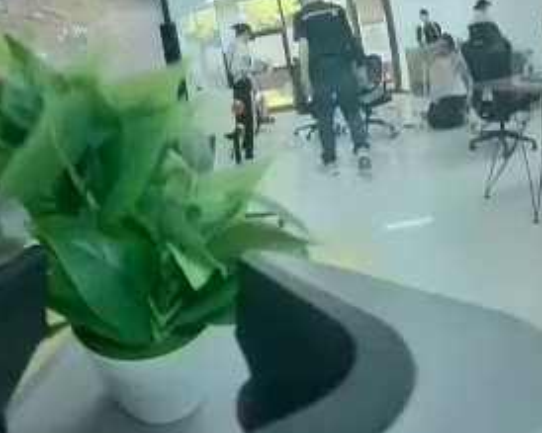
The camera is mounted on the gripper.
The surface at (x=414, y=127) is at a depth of 381 cm.
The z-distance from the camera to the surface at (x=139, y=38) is 264 cm.
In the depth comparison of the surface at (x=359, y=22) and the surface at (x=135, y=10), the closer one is the surface at (x=135, y=10).
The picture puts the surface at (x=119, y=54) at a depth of 201 cm.
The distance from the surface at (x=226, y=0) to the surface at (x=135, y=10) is 182 cm.
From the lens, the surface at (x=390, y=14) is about 421 cm away.
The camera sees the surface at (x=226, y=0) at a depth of 379 cm.
